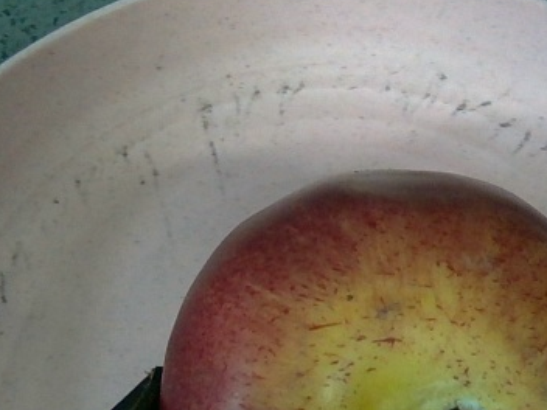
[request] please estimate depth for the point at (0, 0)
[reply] 19.3 cm from the camera.
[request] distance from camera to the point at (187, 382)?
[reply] About 8.2 cm.
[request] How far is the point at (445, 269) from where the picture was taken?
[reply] About 7.6 cm.
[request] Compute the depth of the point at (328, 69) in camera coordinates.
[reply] 16.5 cm.
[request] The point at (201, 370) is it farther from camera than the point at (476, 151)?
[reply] nope
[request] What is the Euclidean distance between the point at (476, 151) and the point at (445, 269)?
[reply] I'd say 9.3 cm.
